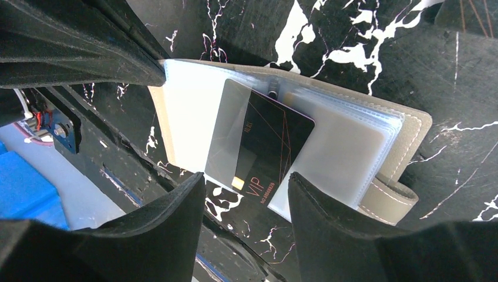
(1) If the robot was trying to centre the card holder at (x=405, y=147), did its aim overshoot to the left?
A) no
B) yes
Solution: B
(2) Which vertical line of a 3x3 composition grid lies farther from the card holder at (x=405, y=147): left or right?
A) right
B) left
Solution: B
